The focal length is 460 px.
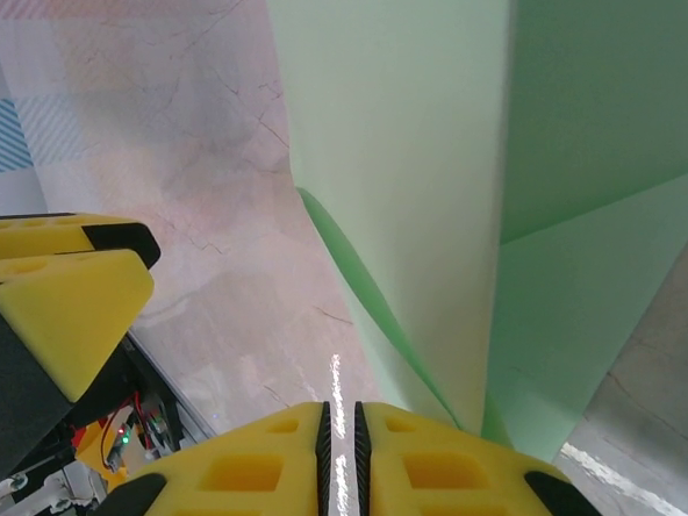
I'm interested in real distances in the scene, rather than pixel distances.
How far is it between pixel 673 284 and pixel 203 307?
0.213m

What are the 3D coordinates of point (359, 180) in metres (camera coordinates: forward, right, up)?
(0.117, 0.004, 0.020)

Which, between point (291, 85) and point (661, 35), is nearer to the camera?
point (661, 35)

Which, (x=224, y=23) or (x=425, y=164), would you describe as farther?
(x=224, y=23)

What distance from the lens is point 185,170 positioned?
0.203 m

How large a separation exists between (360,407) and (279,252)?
0.086 meters

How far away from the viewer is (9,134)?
0.541 metres

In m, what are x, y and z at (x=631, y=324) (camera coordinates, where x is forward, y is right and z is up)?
(0.079, 0.050, -0.012)

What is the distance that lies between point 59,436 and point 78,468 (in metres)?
0.988

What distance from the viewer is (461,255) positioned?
0.330 ft

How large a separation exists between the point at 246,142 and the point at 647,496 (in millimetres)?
142

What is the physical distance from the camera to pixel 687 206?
6.8cm

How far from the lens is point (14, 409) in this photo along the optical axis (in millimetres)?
110

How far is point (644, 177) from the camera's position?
0.230 ft

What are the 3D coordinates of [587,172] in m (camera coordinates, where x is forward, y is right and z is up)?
(0.075, 0.040, 0.014)

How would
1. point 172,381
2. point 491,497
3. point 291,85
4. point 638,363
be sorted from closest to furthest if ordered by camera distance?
point 491,497, point 638,363, point 291,85, point 172,381

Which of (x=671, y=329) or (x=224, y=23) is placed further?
(x=224, y=23)

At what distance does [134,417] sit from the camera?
44.1 centimetres

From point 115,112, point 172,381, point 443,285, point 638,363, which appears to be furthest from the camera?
point 172,381

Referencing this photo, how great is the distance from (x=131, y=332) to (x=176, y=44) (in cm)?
31.8

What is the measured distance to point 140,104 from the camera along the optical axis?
21.8cm

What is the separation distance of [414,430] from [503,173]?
49 mm

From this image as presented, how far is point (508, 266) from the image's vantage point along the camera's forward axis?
0.301 feet
